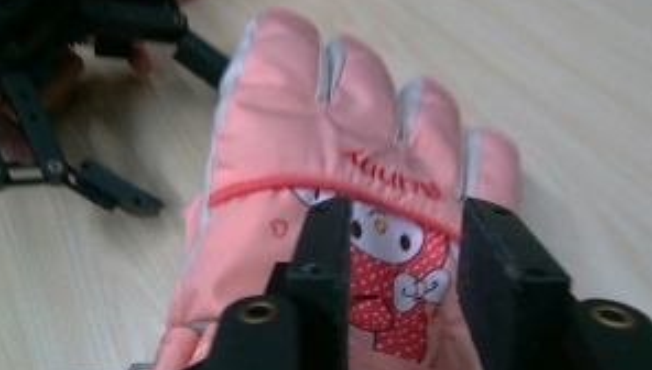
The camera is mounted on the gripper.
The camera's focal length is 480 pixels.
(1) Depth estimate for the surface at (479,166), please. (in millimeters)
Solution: 177 mm
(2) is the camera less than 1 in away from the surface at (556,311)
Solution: No
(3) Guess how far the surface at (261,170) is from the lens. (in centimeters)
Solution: 14.6 cm
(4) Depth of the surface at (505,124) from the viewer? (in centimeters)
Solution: 23.1 cm
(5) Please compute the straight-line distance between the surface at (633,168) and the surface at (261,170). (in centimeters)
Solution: 16.7 cm
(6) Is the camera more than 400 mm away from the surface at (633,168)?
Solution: No
